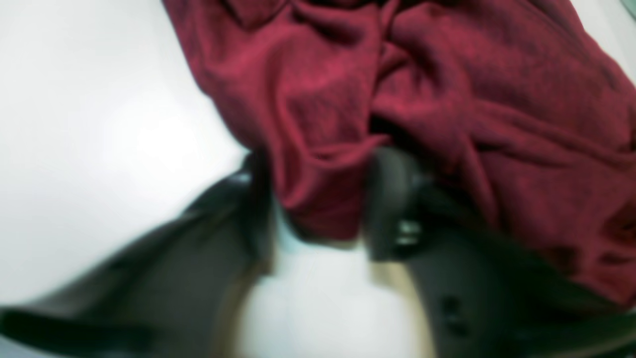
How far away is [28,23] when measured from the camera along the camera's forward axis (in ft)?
0.364

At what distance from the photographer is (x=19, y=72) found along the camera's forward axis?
0.346ft
